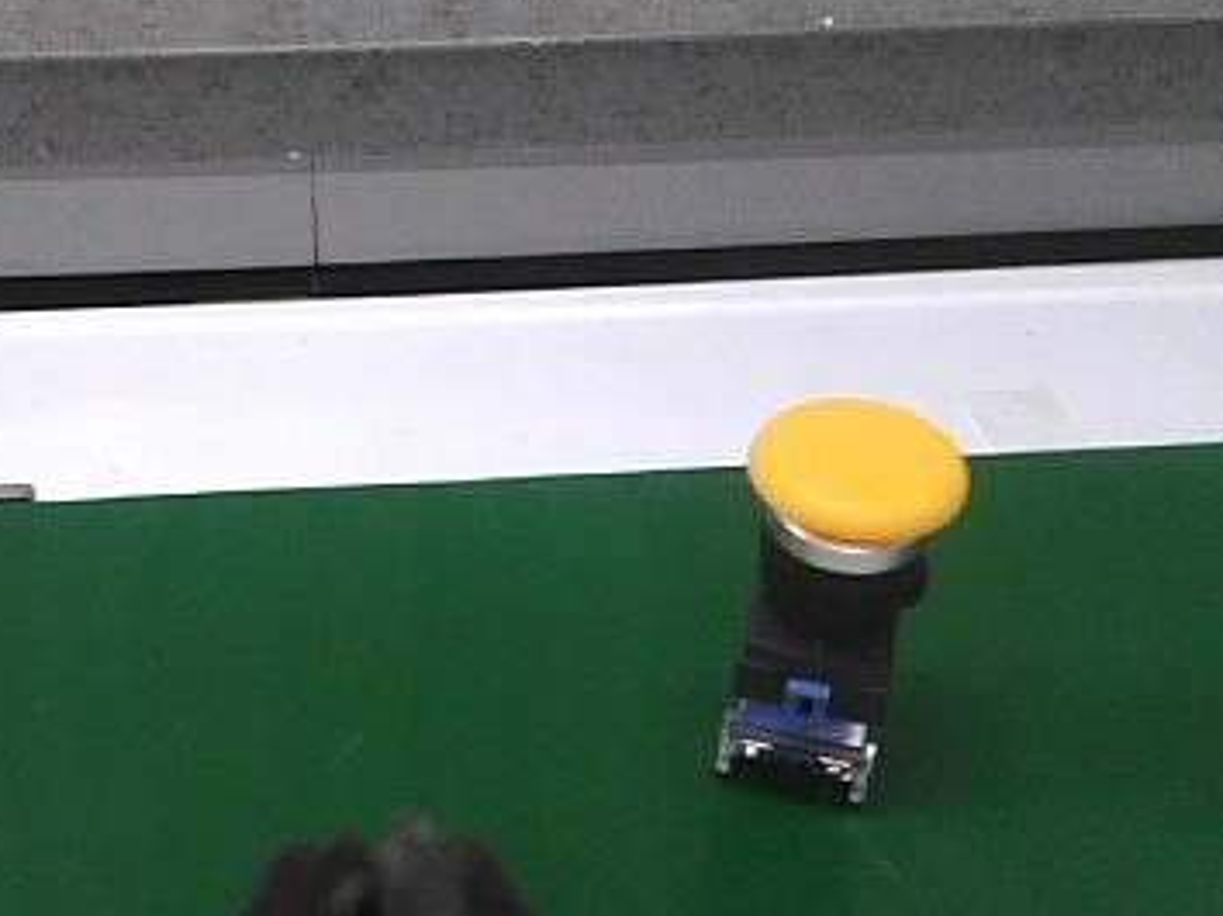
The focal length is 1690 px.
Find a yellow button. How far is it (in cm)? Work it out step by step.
Location: (858, 468)
Endpoints: (751, 471), (965, 471)
Size in the image = 965 - 751 = 214 px
Real size ≈ 3.7 cm
Distance from the camera = focal length · real size / size in the image = 1690 · 3.7 / 214 = 29.2 cm
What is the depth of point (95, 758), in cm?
35.4
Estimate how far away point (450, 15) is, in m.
0.56
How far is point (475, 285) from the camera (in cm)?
61.7
